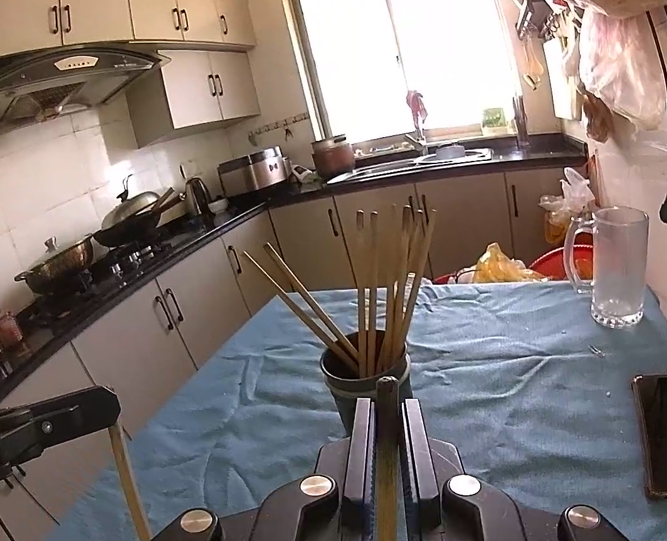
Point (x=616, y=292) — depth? ~40.5 centimetres
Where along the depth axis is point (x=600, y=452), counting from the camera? ~25.8 centimetres
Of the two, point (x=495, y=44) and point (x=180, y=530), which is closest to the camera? point (x=180, y=530)
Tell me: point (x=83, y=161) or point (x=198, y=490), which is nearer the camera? point (x=198, y=490)
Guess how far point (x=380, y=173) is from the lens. ~165.7 centimetres
